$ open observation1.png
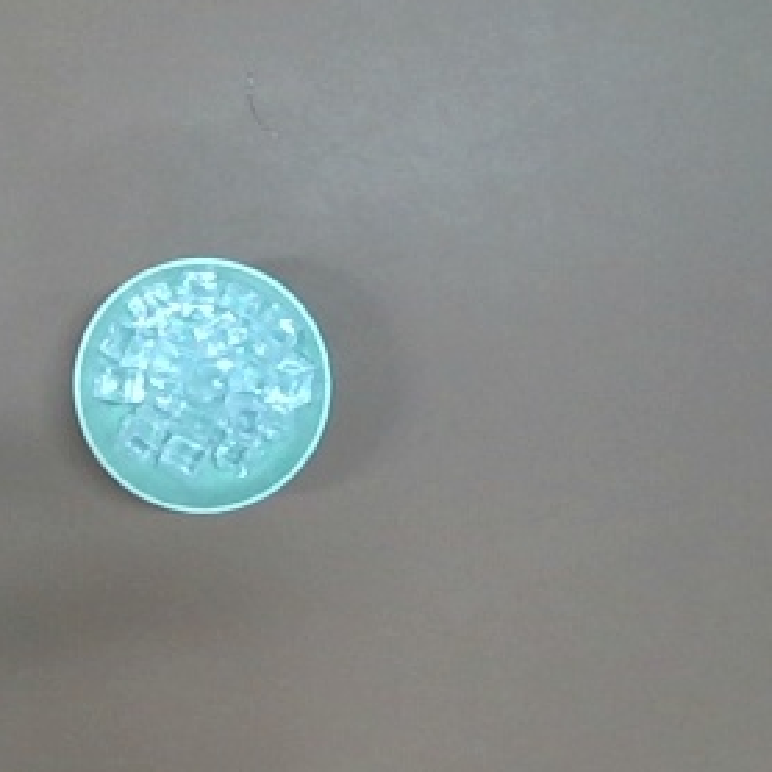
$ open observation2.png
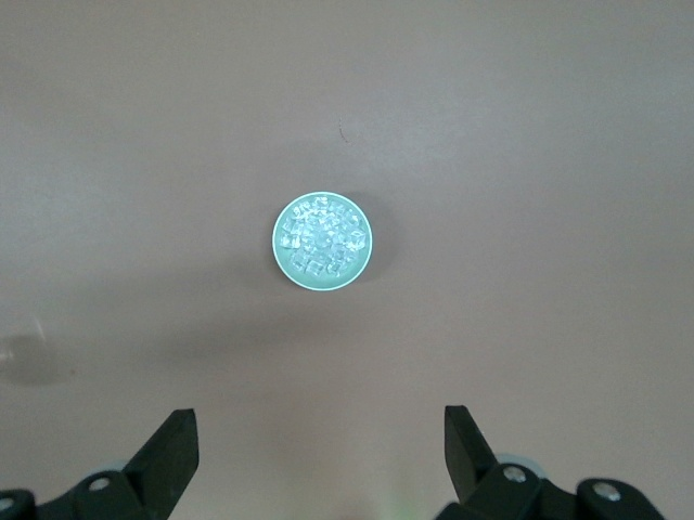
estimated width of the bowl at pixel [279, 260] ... 14 centimeters.
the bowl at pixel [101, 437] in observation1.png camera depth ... 58 centimeters.
